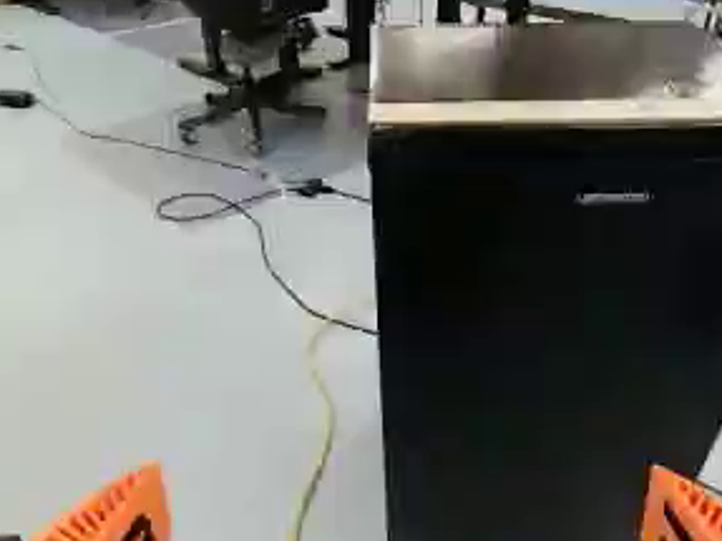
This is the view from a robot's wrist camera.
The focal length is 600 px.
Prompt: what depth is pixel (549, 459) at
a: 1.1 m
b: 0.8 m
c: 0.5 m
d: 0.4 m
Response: b

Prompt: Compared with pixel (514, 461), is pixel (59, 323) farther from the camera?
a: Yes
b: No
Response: a

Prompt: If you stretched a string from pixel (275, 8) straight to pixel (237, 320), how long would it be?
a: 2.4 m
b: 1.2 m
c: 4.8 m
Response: b

